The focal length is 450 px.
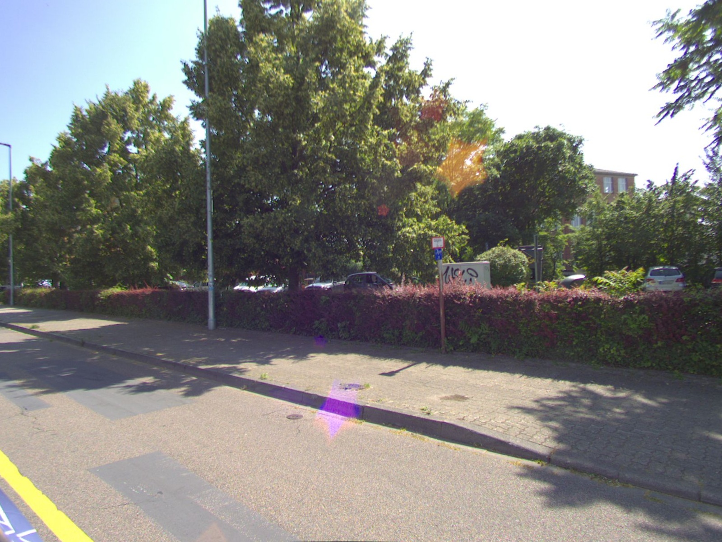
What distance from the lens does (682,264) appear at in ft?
87.3

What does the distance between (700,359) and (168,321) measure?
44.9 ft

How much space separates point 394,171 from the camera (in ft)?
34.7

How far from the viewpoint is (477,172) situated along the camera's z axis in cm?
2088

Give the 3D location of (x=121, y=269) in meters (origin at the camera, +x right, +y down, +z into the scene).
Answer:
(-10.72, -0.04, 19.77)

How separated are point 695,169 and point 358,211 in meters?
25.2

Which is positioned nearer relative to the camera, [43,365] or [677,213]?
[43,365]

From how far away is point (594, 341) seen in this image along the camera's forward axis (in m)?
6.63

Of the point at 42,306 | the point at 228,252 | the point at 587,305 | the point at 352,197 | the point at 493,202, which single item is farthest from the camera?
the point at 42,306

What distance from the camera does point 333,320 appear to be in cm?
975

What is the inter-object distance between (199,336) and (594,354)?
893cm

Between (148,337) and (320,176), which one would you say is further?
(148,337)

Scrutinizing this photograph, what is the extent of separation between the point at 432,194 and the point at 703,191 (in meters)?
18.5

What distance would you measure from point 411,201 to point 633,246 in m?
22.5

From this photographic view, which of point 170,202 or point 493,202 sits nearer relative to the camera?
point 170,202

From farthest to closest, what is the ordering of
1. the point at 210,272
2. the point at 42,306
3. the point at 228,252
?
the point at 42,306, the point at 210,272, the point at 228,252

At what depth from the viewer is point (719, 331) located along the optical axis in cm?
584

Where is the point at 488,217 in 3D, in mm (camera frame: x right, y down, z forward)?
(5341, -2176, 19128)

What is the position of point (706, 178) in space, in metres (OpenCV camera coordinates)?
(18.62, -4.83, 24.84)

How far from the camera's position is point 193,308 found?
1343 centimetres

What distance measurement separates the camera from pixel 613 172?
192 ft

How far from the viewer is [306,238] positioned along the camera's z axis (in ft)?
35.0

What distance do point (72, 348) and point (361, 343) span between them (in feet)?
24.0
